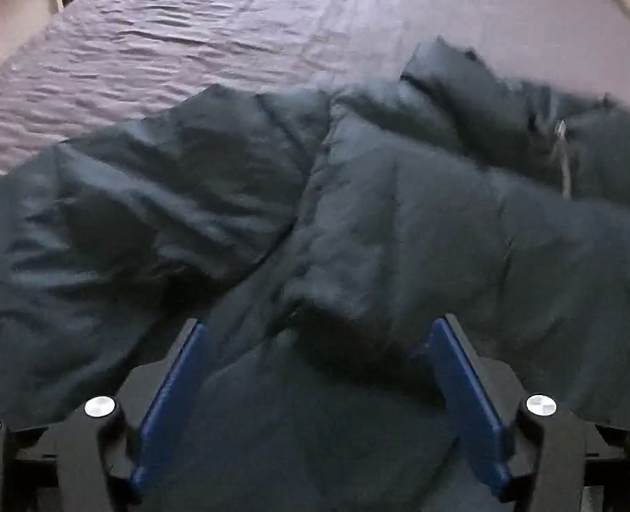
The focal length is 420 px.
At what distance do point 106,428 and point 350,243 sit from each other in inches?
5.76

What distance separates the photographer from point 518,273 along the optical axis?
0.203 meters

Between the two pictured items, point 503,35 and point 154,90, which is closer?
point 154,90

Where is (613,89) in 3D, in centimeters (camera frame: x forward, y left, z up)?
(44.5, -42.6, 22.9)

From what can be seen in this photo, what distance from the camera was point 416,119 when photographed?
28.0 centimetres

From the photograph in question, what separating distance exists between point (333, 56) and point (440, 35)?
0.159 m

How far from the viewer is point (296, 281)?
18.7cm

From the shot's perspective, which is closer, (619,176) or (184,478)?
(184,478)

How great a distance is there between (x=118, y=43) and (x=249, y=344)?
400 mm

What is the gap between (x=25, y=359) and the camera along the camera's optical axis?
0.469 feet

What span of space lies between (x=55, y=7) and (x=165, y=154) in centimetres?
146.6

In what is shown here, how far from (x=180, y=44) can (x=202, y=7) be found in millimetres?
98

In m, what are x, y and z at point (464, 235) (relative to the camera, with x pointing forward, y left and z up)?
(0.206, -0.078, 0.010)

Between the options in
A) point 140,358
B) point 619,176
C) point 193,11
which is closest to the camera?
point 140,358

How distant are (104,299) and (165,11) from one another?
1.414 ft

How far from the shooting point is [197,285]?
0.194 metres

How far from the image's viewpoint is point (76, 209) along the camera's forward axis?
18.7cm

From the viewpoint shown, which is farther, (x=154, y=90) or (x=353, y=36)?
(x=353, y=36)

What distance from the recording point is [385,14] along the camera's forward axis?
46.0 cm

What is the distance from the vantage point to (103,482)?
0.052 metres

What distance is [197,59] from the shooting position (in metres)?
0.373

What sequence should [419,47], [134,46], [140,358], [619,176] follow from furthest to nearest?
[134,46], [419,47], [619,176], [140,358]

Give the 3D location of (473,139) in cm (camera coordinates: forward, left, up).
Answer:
(27.9, -11.6, 8.3)
